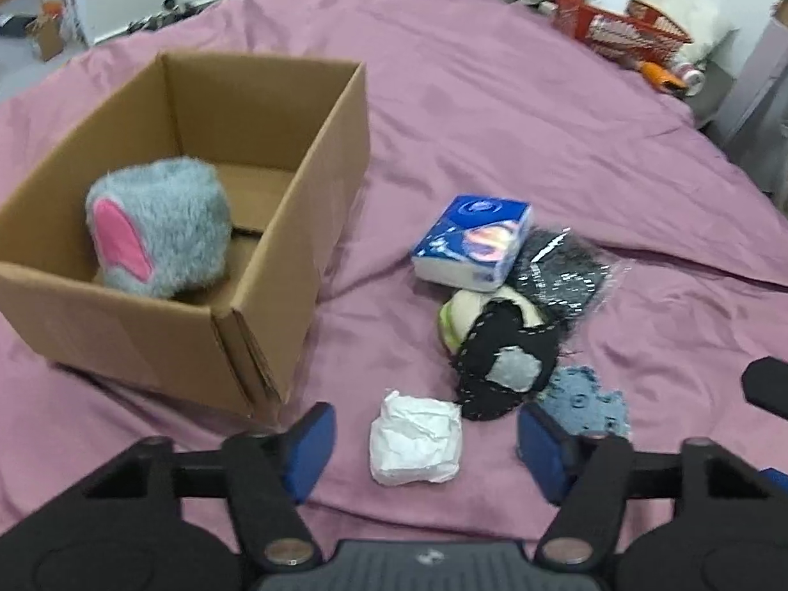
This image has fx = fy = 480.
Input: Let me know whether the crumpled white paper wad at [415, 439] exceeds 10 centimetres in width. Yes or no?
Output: No.
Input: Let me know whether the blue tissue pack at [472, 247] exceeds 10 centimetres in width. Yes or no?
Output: No.
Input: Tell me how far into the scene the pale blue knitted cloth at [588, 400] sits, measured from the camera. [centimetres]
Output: It's 25.2 centimetres away.
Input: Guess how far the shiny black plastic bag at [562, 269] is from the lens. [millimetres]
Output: 284 millimetres from the camera.
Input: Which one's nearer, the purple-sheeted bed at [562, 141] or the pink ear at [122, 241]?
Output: The pink ear is closest.
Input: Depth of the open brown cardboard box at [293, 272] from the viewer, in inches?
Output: Close to 7.7 inches.
